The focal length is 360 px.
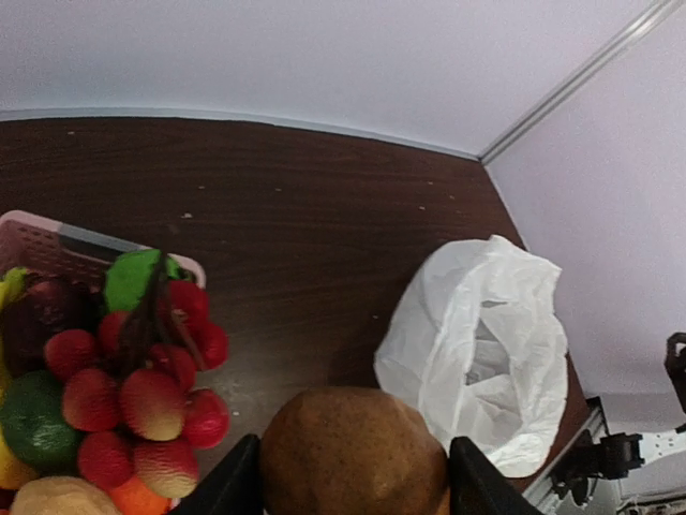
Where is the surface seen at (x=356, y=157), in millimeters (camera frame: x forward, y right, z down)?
(615, 8, -196)

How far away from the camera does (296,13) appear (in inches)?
15.59

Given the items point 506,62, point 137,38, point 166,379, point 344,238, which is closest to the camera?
point 166,379

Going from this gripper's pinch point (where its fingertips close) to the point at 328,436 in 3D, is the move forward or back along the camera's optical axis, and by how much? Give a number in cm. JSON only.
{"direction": "back", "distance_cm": 2.0}

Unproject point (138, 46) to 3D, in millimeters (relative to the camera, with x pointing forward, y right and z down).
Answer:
(346, -273, -283)

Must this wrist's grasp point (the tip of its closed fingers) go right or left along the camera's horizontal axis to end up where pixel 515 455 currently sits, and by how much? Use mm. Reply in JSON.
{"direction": "right", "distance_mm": 179}

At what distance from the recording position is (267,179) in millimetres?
490

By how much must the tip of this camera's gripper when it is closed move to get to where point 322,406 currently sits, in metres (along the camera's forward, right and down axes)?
(-0.014, -0.008, -0.021)

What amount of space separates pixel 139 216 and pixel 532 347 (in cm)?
56.2

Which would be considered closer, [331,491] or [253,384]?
[331,491]

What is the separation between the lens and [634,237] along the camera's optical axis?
63.4 cm

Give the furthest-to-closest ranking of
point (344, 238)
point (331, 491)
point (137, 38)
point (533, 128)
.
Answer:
point (533, 128) → point (344, 238) → point (137, 38) → point (331, 491)

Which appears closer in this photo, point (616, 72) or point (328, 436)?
point (328, 436)

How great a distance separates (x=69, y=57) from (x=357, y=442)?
526 millimetres

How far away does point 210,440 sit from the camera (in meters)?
0.191

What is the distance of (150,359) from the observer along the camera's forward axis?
6.78 inches

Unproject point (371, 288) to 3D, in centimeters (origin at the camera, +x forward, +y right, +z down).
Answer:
(50.2, 2.7, 2.7)

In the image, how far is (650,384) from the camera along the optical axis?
23.86 inches

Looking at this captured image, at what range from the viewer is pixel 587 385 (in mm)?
738

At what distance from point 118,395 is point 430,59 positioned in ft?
2.089

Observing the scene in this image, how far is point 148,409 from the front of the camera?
0.150 m

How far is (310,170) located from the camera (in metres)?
0.544

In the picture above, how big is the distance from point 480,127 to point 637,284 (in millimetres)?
524

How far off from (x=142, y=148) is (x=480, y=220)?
0.656 meters

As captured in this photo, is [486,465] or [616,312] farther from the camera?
[616,312]

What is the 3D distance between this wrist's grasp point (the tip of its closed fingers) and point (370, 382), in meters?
0.354

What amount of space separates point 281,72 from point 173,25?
0.184 m
